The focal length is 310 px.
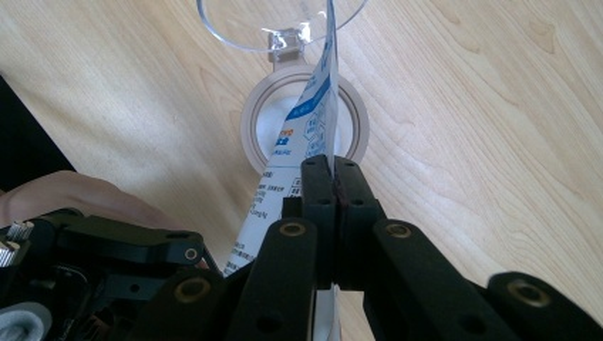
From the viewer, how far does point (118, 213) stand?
0.167 metres

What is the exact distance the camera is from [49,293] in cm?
11.4

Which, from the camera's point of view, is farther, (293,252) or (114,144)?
(114,144)

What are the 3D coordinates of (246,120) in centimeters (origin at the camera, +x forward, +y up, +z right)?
(18.4, 3.0, -3.2)

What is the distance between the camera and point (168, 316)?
51mm

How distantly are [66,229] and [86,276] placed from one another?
16 mm

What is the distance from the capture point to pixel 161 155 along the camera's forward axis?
271mm

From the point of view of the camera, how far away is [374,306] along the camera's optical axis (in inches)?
2.99

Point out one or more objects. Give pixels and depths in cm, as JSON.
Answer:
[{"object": "small round jar", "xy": [275, 115], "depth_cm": 19.5}]

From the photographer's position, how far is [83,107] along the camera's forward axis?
0.266 metres

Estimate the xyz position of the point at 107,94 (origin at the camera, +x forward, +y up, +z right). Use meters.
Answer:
(0.268, 0.066, -0.169)

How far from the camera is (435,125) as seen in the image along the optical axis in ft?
0.954

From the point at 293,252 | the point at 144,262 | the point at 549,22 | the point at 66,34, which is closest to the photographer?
the point at 293,252

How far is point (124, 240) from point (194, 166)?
0.580ft

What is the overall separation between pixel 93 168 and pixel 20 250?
19.4 centimetres

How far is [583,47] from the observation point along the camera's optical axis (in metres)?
0.302

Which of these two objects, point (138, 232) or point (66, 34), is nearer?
point (138, 232)

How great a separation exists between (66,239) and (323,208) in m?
0.081
